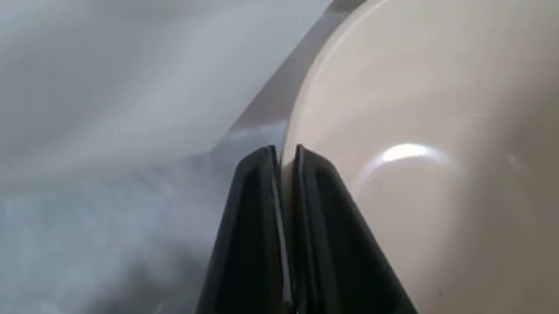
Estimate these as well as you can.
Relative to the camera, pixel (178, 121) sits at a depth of 47.1 centimeters.
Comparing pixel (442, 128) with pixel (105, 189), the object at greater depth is pixel (105, 189).
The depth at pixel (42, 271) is 64.3 centimeters.
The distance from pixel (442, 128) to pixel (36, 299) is 62.2 centimeters.
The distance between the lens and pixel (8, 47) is 22.9 centimeters.
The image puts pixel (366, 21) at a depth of 13.4 centimeters.
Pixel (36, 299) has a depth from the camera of 63.3 centimeters.
